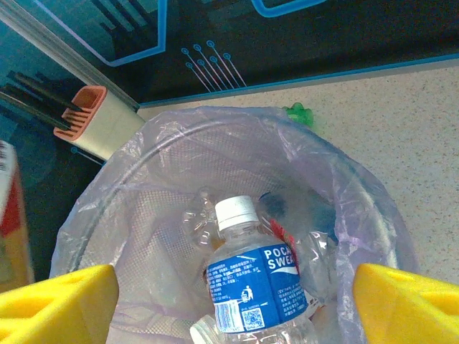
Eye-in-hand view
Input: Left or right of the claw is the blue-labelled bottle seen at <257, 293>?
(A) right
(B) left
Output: A
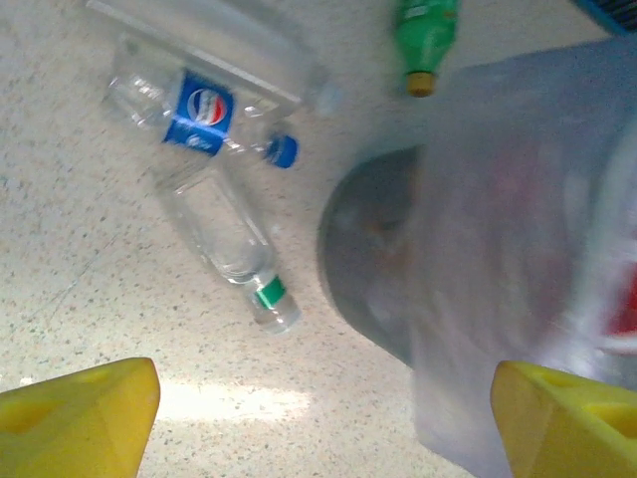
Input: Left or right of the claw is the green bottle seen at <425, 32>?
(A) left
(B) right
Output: B
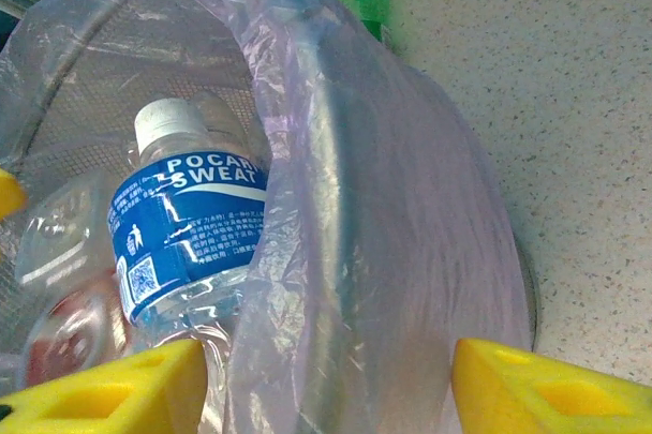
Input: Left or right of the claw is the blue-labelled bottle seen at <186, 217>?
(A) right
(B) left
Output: B
